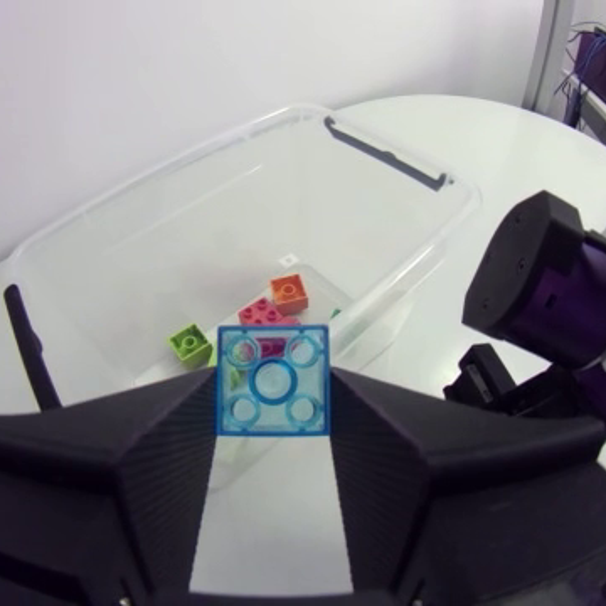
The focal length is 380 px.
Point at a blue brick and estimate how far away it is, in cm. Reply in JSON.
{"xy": [275, 382], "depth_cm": 10.3}
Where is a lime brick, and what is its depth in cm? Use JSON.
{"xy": [194, 344], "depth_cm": 34.0}
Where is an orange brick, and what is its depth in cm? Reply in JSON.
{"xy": [288, 290], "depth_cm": 37.7}
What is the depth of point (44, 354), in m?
0.166
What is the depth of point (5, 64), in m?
0.330
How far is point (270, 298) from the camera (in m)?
0.398
